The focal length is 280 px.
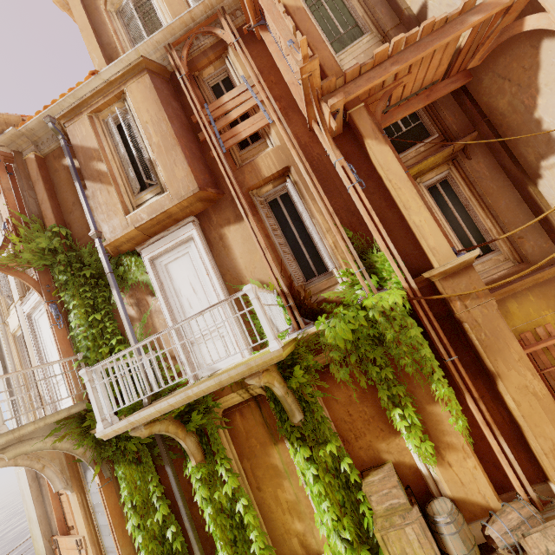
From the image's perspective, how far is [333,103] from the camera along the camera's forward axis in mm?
5344

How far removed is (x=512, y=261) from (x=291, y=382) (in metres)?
6.29

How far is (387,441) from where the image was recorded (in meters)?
5.54

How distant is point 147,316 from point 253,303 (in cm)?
390

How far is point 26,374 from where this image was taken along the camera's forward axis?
9.44 m

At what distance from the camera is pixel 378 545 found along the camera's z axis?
5.06 metres

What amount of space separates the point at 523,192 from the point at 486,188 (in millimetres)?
768

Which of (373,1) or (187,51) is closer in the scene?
(187,51)

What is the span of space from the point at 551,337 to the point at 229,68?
10.3 m

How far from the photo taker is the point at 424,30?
5.22 m

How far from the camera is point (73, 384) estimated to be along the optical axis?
254 inches

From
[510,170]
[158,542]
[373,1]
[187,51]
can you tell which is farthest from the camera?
[373,1]

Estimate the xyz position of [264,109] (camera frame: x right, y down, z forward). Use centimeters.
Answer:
(-33, -411, 680)

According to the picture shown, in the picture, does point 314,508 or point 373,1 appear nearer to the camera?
point 314,508

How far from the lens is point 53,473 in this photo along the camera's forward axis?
7531 millimetres

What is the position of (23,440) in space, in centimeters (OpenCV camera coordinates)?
(-505, 325, 552)

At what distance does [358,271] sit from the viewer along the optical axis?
5699 millimetres

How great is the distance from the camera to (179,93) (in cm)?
745

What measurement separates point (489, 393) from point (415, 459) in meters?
1.89

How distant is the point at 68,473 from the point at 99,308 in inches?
192

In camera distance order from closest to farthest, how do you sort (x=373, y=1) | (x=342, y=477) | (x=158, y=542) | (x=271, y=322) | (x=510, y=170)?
1. (x=271, y=322)
2. (x=342, y=477)
3. (x=158, y=542)
4. (x=510, y=170)
5. (x=373, y=1)

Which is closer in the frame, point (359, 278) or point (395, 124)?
point (359, 278)

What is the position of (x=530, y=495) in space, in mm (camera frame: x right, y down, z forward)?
(4348, 3752, 4773)
